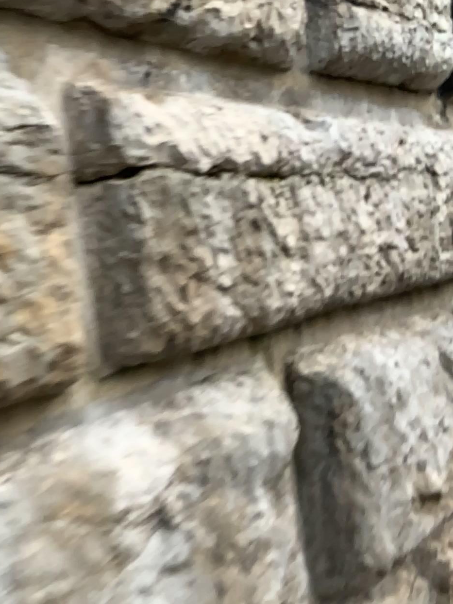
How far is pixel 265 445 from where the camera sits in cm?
114

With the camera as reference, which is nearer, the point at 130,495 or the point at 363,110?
the point at 130,495

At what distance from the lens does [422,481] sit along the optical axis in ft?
4.88

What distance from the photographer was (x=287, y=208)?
121cm

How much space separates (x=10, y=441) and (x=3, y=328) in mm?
150

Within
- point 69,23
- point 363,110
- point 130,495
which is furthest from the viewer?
point 363,110

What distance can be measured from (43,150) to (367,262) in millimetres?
751

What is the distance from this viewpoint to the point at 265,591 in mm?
1097

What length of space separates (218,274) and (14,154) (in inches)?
14.4

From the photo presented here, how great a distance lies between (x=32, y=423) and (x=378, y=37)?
3.37 ft

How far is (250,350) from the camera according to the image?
4.08ft

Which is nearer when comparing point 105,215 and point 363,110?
point 105,215

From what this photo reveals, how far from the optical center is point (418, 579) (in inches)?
61.3

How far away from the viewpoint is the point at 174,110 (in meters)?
1.03

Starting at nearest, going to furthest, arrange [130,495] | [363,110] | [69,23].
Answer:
[130,495], [69,23], [363,110]

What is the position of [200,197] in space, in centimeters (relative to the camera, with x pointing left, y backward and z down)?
(4, -104, -14)

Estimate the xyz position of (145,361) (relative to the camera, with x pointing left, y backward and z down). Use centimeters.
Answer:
(11, -102, 8)

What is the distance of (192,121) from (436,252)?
81 centimetres

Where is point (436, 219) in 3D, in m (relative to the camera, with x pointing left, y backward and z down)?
(-0.44, -1.66, -0.17)

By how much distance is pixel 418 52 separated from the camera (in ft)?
5.45

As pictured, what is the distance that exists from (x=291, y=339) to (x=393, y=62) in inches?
24.7

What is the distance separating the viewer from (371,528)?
1.34 meters
